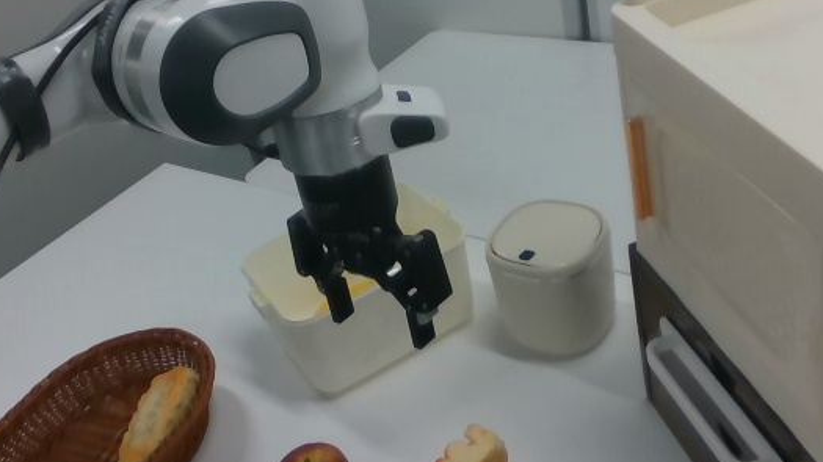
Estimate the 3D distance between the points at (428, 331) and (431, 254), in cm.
7.2
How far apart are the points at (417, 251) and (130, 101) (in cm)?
23.3
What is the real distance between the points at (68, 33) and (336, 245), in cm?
25.4
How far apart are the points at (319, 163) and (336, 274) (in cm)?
15.7
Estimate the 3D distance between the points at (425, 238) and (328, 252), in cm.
9.0
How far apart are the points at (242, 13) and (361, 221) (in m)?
0.191
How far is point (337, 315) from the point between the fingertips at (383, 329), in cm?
4.5
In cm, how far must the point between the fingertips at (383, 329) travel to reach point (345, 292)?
4.9
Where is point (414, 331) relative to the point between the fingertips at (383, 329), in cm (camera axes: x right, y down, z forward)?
2.6, -0.4, -4.5
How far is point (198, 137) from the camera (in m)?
0.608
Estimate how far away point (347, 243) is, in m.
0.760
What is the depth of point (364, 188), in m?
0.707
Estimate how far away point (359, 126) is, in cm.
67.9
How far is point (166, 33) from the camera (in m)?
0.587
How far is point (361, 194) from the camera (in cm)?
70.8
